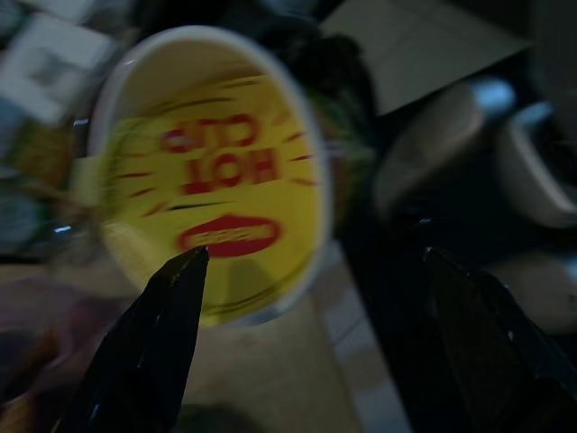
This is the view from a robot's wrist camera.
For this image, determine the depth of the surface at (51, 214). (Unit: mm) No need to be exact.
423 millimeters.
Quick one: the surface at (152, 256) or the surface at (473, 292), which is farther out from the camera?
The surface at (152, 256).
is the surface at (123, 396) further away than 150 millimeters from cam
No.
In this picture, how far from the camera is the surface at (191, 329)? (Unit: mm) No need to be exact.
92 millimeters.
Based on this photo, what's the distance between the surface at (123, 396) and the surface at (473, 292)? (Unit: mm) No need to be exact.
76 millimeters.
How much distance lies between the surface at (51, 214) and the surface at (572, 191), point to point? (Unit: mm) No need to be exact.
542 millimeters.
